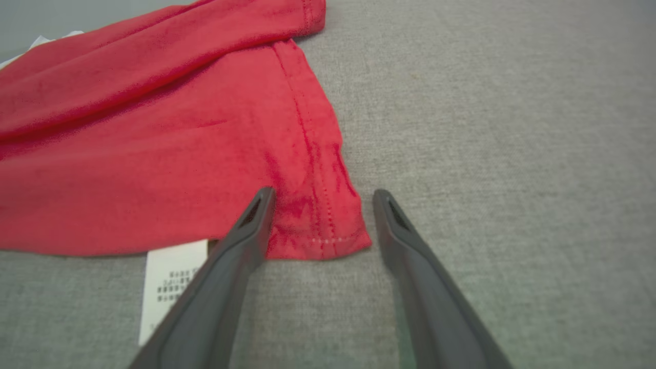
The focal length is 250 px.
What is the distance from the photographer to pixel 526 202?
0.295ft

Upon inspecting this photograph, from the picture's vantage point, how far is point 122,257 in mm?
96

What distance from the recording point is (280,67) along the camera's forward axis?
0.486ft

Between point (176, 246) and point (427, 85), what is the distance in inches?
5.62

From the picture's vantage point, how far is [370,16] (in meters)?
0.20

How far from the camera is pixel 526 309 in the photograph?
0.235 ft

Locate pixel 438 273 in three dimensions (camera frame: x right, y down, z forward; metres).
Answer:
(0.031, 0.025, 0.069)

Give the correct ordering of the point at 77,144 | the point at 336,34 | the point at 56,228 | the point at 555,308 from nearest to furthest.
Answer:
the point at 555,308 < the point at 56,228 < the point at 77,144 < the point at 336,34

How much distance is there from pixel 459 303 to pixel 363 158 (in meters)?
0.07

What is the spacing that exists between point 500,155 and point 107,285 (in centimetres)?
16.2

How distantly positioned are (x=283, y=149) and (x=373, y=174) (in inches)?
1.64

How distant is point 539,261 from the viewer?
0.08 meters

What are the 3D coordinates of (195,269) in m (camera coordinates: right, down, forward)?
(-0.045, 0.030, 0.085)

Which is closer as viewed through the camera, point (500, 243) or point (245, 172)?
point (500, 243)

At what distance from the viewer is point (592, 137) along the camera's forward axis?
10.4 centimetres

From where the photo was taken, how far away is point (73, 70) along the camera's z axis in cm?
14.3

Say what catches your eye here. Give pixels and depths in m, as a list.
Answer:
- garment (153, 153): 0.114 m

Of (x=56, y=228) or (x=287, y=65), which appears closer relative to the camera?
(x=56, y=228)
